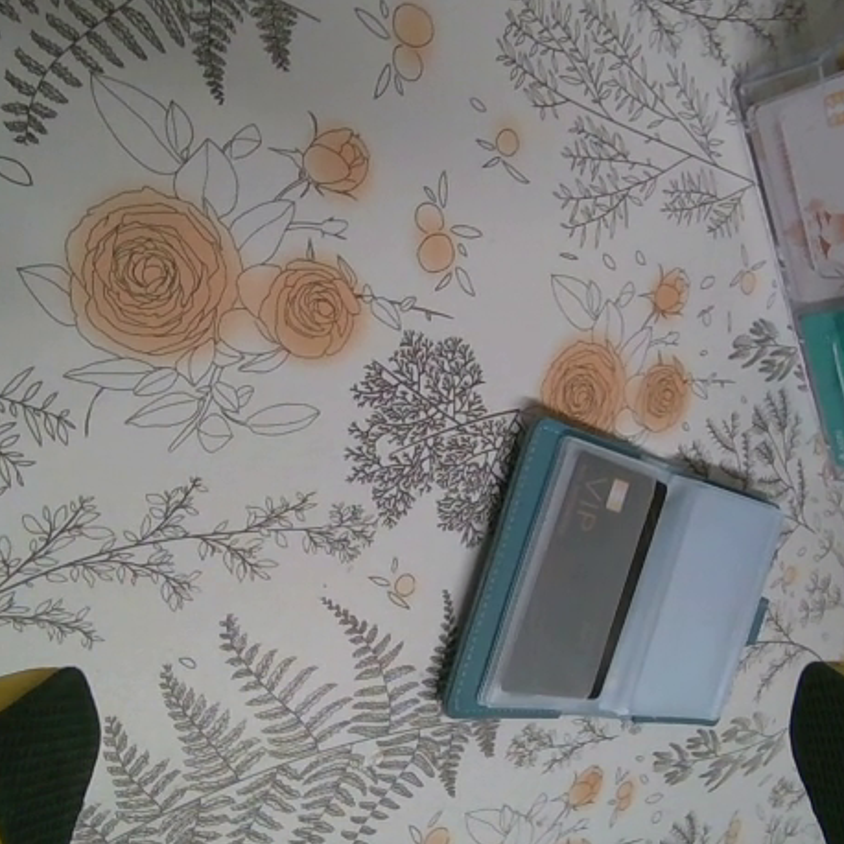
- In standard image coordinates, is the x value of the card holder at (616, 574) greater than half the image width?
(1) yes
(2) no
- 1
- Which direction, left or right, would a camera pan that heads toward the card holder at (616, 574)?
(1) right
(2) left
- 1
